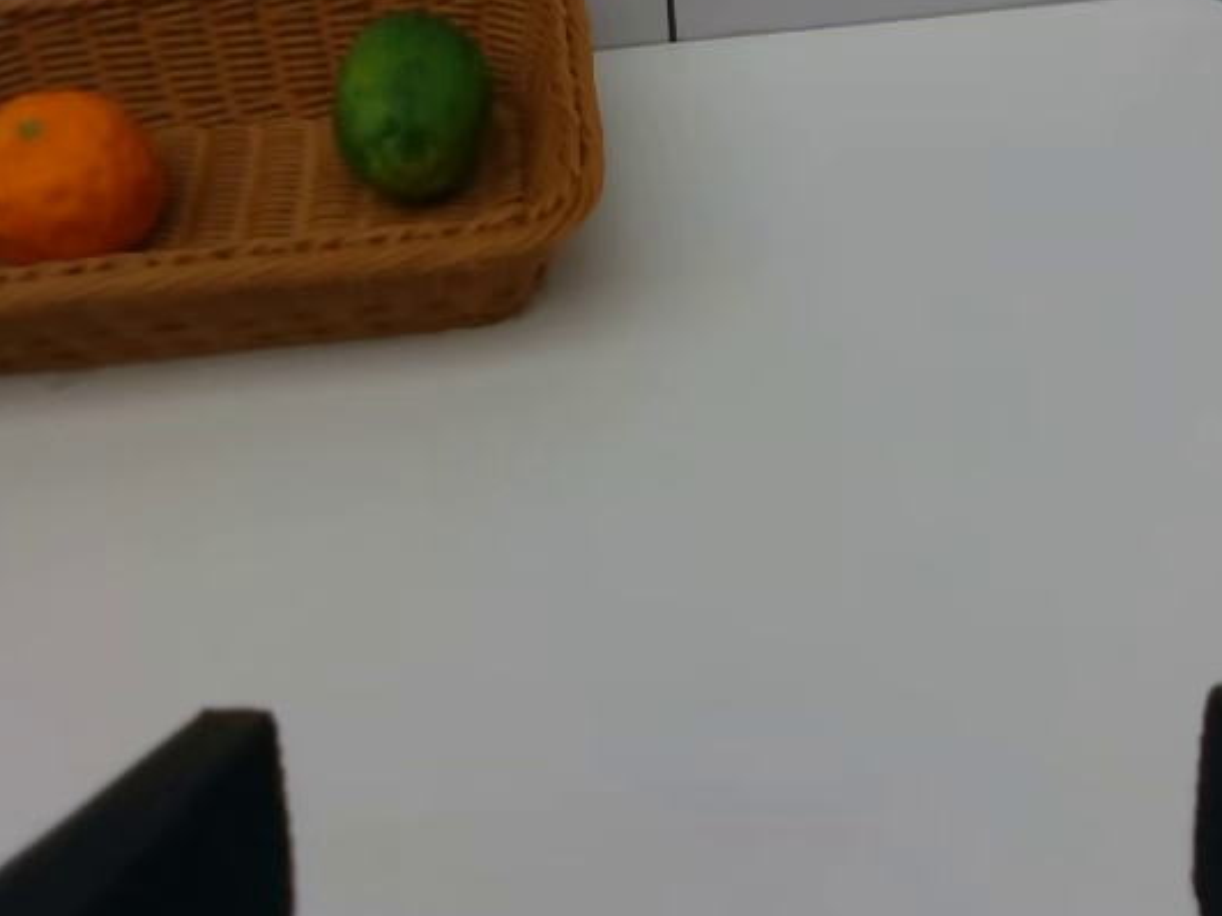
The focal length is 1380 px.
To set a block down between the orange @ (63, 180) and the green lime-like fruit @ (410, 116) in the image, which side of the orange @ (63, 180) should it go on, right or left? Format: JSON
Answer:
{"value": "right"}
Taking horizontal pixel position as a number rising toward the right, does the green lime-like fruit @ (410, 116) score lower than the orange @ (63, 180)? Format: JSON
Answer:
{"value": "no"}
